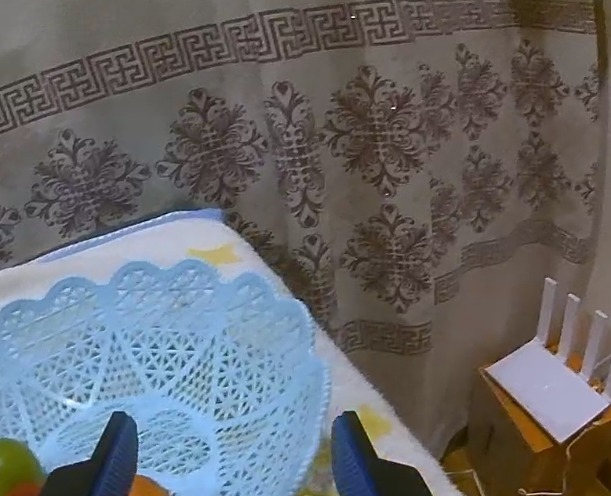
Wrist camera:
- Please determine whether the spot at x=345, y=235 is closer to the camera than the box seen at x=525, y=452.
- yes
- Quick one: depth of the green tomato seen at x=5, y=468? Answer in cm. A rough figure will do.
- approx. 17 cm
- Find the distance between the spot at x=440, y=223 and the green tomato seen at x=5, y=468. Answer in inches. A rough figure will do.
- approx. 24 in
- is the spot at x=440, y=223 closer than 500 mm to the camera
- no
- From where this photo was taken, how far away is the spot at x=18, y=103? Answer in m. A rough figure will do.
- approx. 0.42 m
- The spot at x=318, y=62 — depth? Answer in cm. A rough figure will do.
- approx. 48 cm
